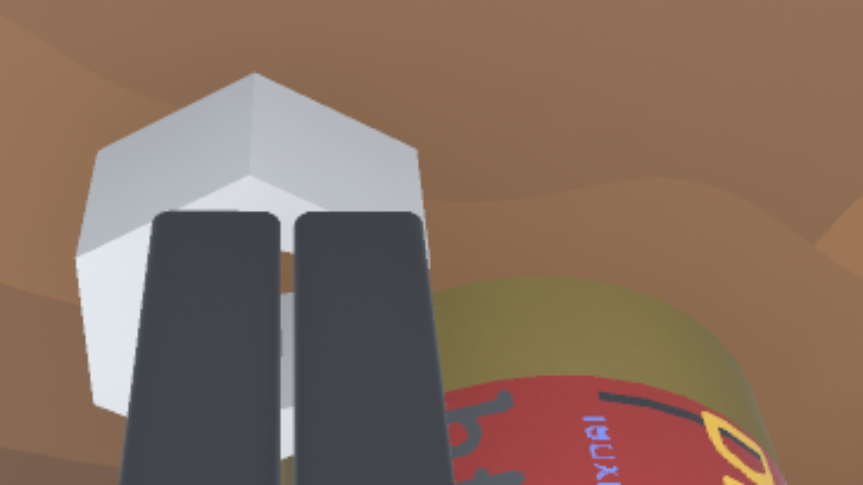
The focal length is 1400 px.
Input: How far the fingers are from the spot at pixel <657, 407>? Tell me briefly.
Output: 0.042 meters.
